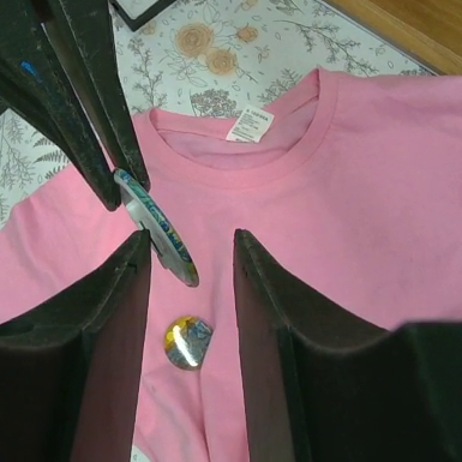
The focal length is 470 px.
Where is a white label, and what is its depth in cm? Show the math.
Location: (253, 120)
Edge pixels: (242, 140), (262, 109)
Apparent size = sqrt((262 - 242)^2 + (140 - 109)^2) = 37 px
Real size ≈ 3.6 cm
Distance from the camera = focal length * real size / apparent size = 470 * 3.6 / 37 = 45.7 cm
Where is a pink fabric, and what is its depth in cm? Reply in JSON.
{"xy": [419, 198], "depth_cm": 39.4}
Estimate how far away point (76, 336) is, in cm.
6.7
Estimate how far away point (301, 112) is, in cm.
42.2
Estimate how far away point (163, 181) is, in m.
0.45
